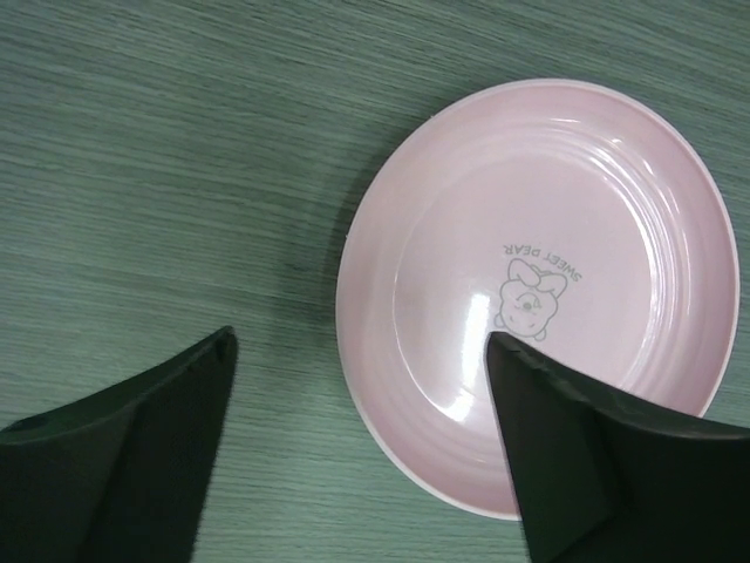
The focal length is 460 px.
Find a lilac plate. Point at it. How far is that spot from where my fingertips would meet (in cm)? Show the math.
Where the fingertips would meet: pixel (365, 340), depth ~ 14.9 cm
Lilac plate: pixel (547, 214), depth ~ 22.1 cm
Forward = object depth - fingertip depth = 22.1 - 14.9 = 7.2 cm
Right of the fingertips ~ 8.6 cm
Down from the fingertips ~ -5.2 cm
Straight-line distance = sqrt(forward**2 + right**2 + down**2) = sqrt(7.2**2 + 8.6**2 + (-5.2)**2) = 12.4 cm
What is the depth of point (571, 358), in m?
0.231
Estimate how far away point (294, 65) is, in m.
0.200
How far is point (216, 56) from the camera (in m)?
0.193
